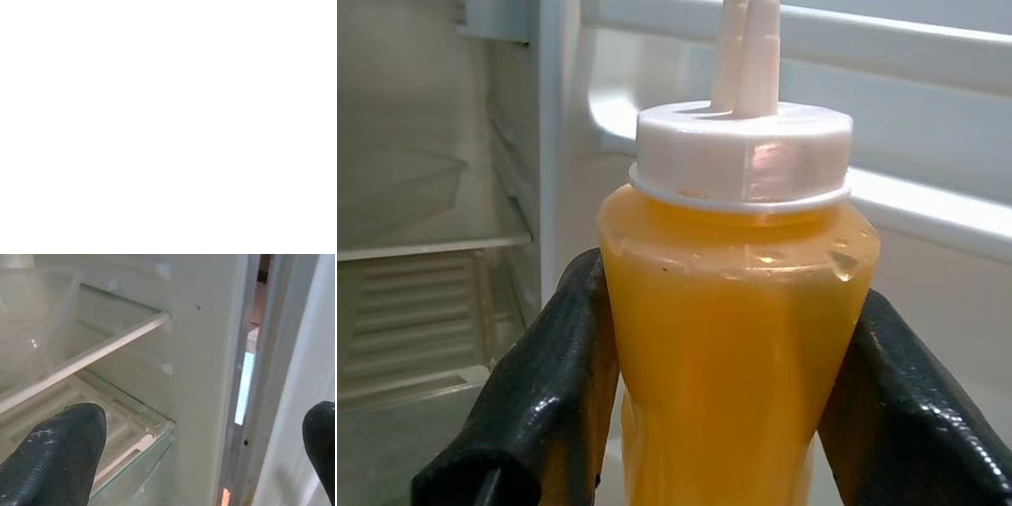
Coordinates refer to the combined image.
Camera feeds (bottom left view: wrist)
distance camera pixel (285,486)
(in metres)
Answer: 0.382 m
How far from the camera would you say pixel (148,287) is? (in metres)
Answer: 0.378 m
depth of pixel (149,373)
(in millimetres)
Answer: 469 mm
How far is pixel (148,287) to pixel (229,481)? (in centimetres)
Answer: 31.3 cm
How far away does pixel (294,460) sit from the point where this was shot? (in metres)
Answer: 0.350 m
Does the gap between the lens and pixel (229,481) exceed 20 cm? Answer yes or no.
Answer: yes
